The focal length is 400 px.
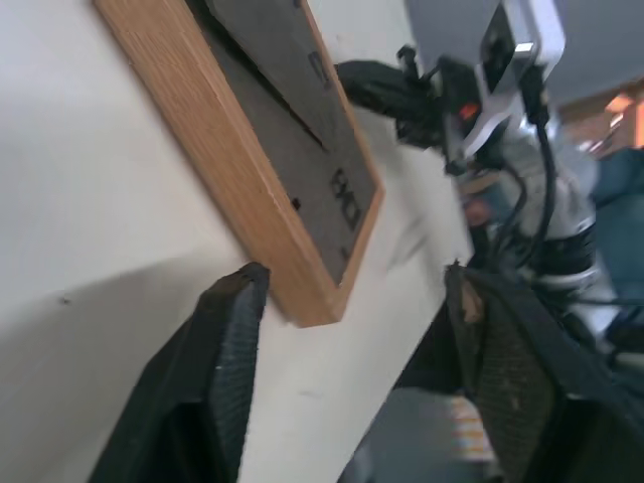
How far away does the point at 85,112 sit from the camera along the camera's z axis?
0.104 meters

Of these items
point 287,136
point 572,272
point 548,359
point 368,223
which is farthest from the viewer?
point 572,272

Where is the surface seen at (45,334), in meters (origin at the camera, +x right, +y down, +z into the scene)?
(-0.060, 0.020, 0.085)

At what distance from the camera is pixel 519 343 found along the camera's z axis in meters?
0.069

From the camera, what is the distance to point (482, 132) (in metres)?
0.255

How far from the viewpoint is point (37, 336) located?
8.4 cm

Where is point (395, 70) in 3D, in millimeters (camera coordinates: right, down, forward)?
(54, -125, 286)

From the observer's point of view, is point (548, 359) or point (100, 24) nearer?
point (548, 359)

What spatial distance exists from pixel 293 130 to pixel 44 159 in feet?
0.295

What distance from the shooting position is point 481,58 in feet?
0.812

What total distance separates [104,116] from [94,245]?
0.037m

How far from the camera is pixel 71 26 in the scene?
10.6 cm

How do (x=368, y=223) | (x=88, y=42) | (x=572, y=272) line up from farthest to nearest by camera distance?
1. (x=572, y=272)
2. (x=368, y=223)
3. (x=88, y=42)

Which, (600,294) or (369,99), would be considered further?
(600,294)

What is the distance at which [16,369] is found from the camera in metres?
0.080

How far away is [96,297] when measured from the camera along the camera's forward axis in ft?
0.317

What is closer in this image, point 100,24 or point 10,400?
point 10,400

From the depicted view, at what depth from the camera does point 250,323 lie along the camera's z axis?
8.6 cm

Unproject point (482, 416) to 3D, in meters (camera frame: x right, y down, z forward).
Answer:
(0.034, 0.037, 0.084)

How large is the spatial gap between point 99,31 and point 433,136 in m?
0.225

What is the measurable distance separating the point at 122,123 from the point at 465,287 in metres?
0.103

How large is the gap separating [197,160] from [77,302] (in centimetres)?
5.7

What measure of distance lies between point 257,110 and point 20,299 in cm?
9.0
